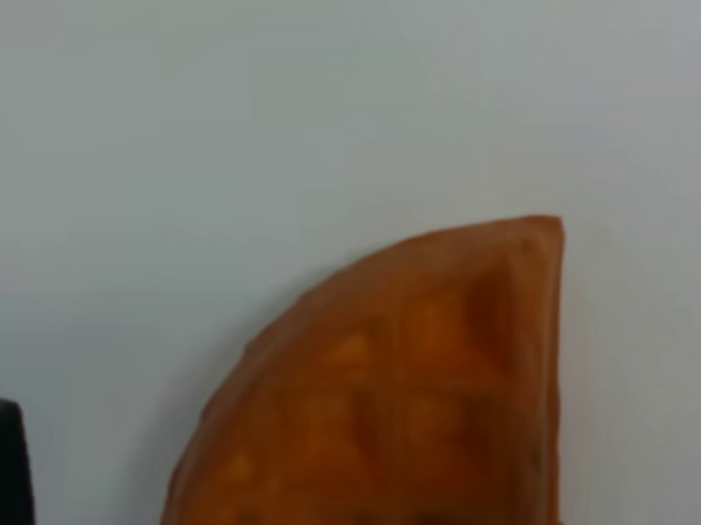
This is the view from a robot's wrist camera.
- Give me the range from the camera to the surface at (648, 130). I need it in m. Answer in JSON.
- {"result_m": 0.184}
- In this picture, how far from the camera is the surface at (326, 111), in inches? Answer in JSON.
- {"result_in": 7.4}
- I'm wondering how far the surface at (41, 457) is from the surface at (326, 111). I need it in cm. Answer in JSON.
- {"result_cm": 9.6}
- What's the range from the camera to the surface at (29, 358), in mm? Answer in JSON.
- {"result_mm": 189}
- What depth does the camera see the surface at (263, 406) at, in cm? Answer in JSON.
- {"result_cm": 15.2}
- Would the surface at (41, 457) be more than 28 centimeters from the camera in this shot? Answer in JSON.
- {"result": false}
